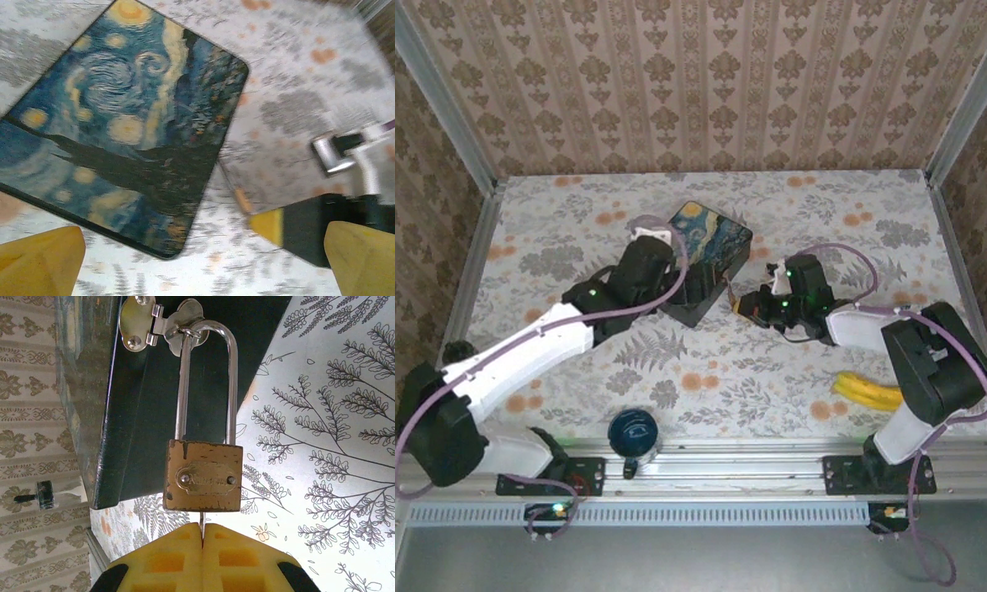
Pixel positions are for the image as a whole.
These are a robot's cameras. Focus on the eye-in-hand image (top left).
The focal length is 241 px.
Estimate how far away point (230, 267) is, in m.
0.286
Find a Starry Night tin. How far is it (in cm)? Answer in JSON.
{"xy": [123, 123], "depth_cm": 21.9}
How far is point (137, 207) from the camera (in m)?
0.196
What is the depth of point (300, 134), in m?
0.402
